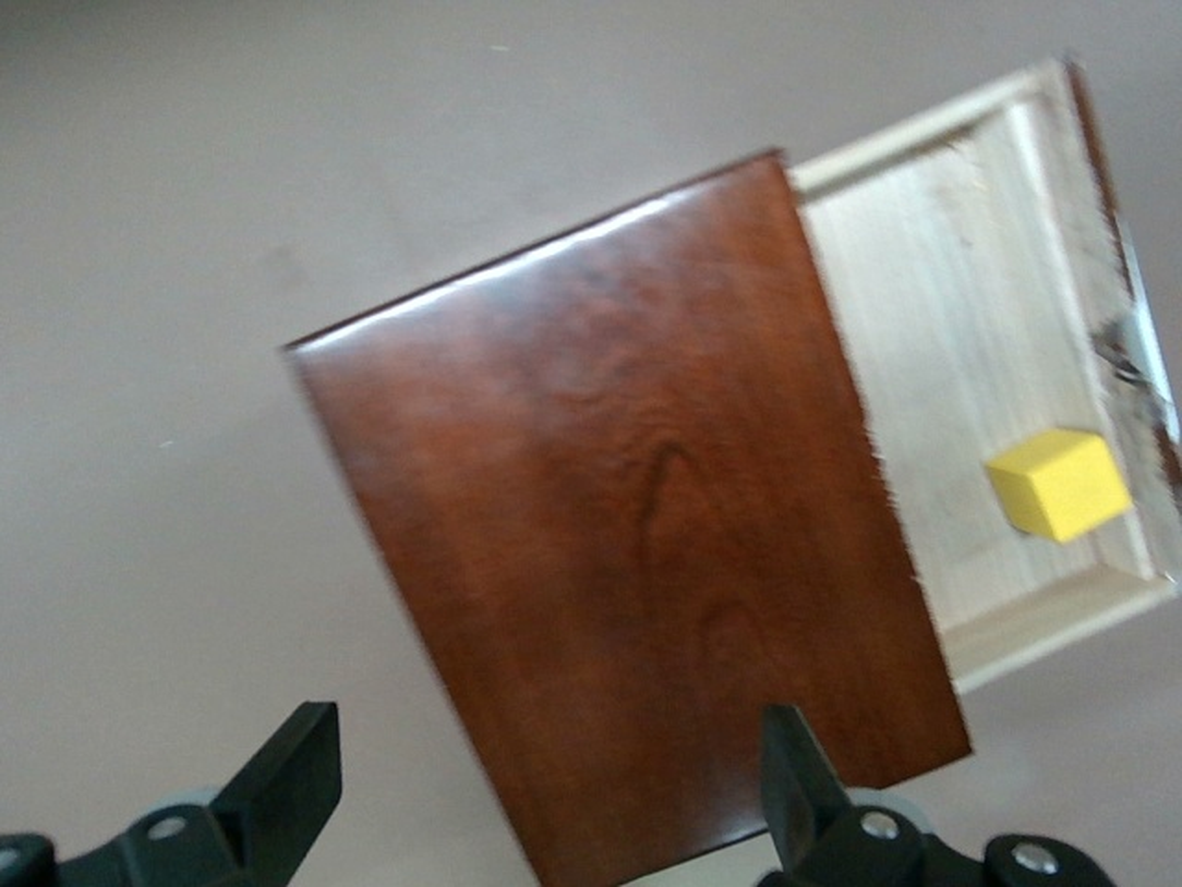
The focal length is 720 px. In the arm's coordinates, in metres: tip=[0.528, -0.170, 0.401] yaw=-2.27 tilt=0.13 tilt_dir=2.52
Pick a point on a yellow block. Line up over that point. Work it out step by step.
Yellow block: pixel (1057, 485)
Going straight down, the gripper lands at: (571, 491)
Offset right in the image ≈ 0.283 m
Offset up in the image ≈ -0.019 m
Image right, in the arm's axes = (cos(yaw), sin(yaw)) = (cos(-2.27), sin(-2.27)) = (-0.644, -0.765)
Image up, in the arm's axes = (-sin(yaw), cos(yaw)) = (0.765, -0.644)
Move = offset right × image right + offset up × image up = 0.283 × (-0.644, -0.765) + (-0.019) × (0.765, -0.644) = (-0.197, -0.204) m
Goal = tip + move = (0.528, -0.170) + (-0.197, -0.204) = (0.331, -0.374) m
Length of the move = √((-0.197)² + (-0.204)²) = 0.284 m
Lined up before moving (within 0.02 m)? 0.284 ≥ 0.02, so no
